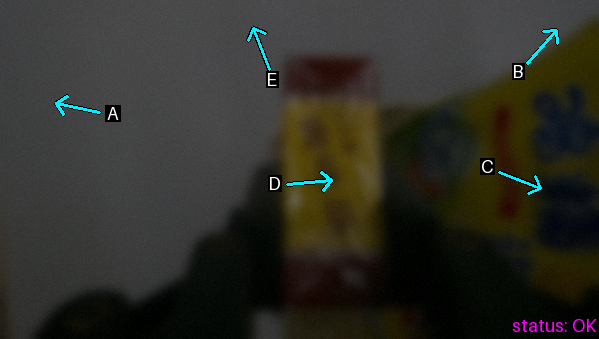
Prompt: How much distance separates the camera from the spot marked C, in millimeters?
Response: 86

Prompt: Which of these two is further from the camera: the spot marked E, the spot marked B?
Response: spot marked B

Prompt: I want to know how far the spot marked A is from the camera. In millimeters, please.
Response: 202

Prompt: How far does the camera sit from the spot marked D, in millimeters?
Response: 87

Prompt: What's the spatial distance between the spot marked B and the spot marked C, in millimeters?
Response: 259

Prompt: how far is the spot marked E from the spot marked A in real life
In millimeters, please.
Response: 131

